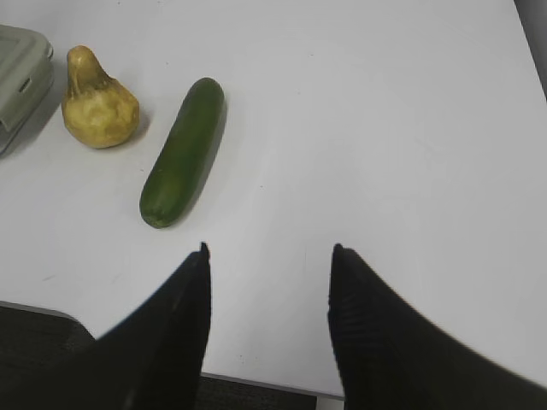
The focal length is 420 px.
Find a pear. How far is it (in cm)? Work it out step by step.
Position in the image: (98, 106)
Opposite edges: (65, 126), (115, 79)
Span in the image = √((115 - 65)² + (126 - 79)²) = 69 px
Actual span ≈ 6.1 cm
Distance from the camera = focal length · actual span / span in the image = 420 · 6.1 / 69 = 37.1 cm
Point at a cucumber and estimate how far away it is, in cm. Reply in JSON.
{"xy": [181, 153], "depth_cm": 36.5}
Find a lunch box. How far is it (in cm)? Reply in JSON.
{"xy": [19, 72], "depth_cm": 37.6}
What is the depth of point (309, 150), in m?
0.432
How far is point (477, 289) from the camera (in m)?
0.360
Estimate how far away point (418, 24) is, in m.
0.572
